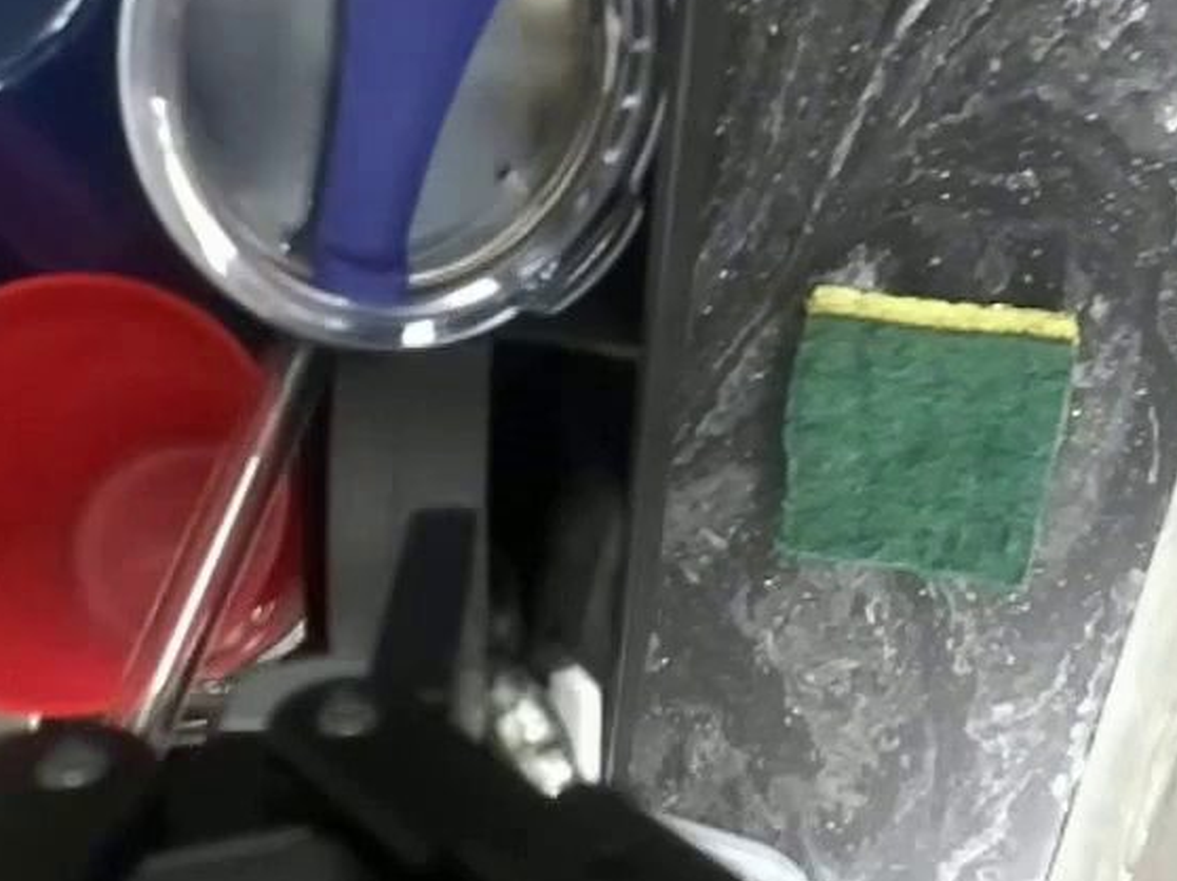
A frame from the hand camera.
Q1. How far does the metal rod seen at (218,553) sit from the green sponge seen at (929,449) (millimeters)?
A1. 228

Q2. Before I do anything, I need to know how wide the green sponge seen at (929,449) is. [millimeters]
A2. 73

Q3. Figure out whether the metal rod seen at (218,553) or the green sponge seen at (929,449) is nearer the camera.
A3. metal rod

